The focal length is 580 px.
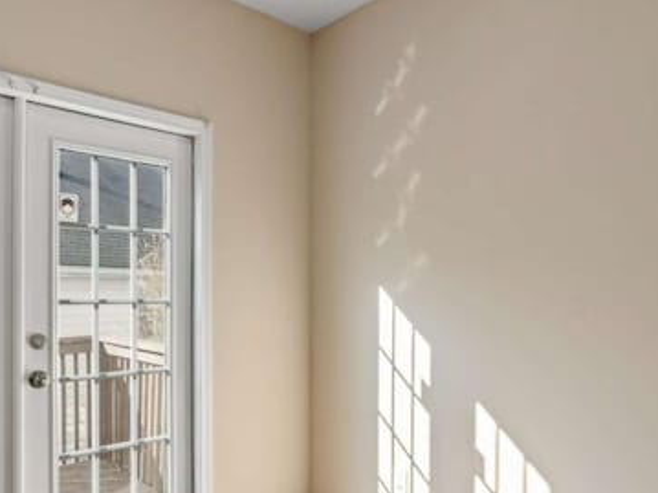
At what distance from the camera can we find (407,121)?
8.97ft

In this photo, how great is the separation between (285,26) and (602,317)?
2184mm

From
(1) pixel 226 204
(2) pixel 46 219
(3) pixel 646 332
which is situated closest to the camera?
(3) pixel 646 332

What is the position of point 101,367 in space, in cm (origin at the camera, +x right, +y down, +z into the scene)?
(-100, 53, 247)

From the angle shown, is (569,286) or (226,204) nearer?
(569,286)

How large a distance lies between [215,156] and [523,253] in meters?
1.50

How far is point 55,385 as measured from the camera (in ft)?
7.55

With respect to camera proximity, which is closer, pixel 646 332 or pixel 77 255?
pixel 646 332

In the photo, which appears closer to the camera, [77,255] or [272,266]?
[77,255]

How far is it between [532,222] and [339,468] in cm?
162

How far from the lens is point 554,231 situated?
2.16 metres

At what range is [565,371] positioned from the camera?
2083 mm

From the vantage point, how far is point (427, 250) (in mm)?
2591

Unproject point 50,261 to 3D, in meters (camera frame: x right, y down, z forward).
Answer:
(-1.13, 0.06, 2.31)

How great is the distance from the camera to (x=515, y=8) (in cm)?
236

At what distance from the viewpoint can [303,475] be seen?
3088mm

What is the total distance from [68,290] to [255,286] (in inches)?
35.8

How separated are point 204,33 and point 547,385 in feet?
7.19

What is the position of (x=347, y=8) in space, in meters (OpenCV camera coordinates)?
(0.09, -1.18, 3.02)

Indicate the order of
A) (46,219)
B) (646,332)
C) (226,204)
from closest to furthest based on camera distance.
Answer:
(646,332) → (46,219) → (226,204)

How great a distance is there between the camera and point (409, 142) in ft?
8.90

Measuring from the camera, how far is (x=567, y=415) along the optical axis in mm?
2061

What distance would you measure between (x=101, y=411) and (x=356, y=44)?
7.06 ft
